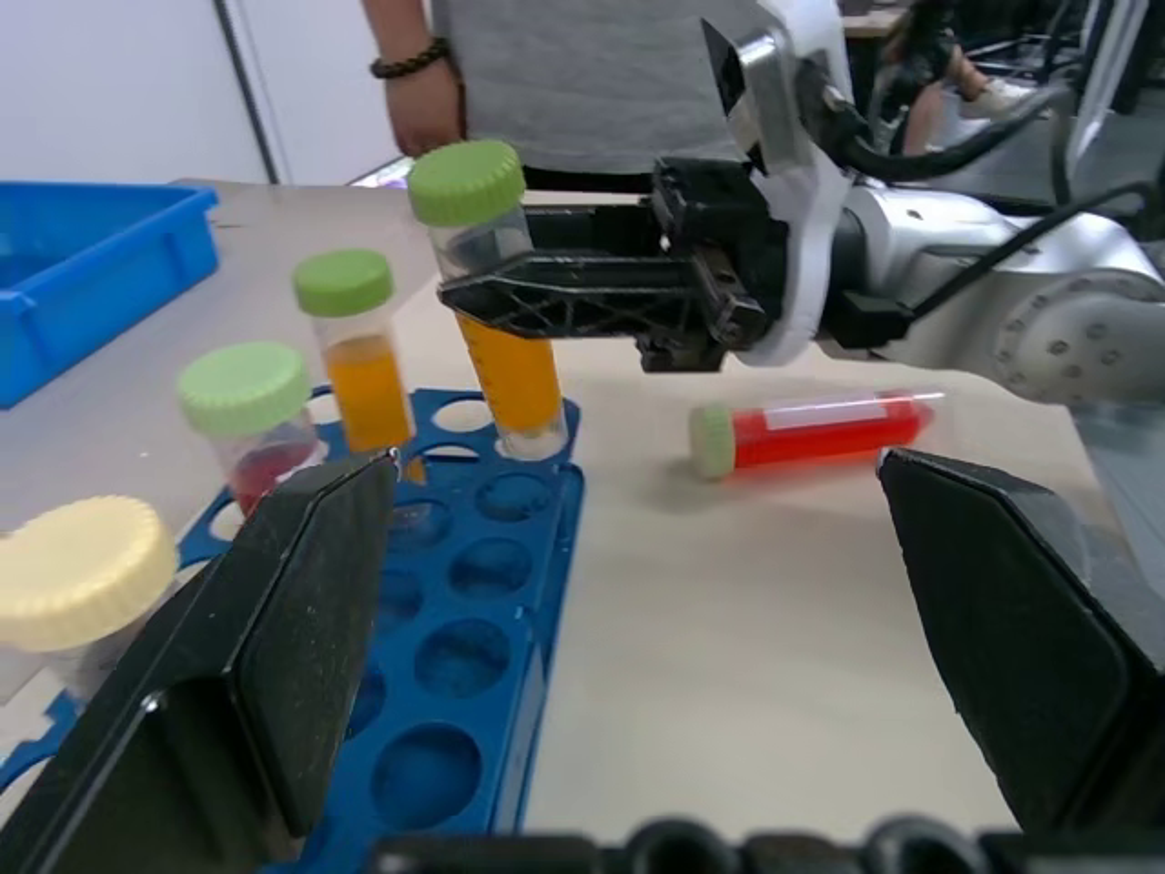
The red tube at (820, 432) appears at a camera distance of 31.6 cm.
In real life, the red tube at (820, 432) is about 10.9 cm long.
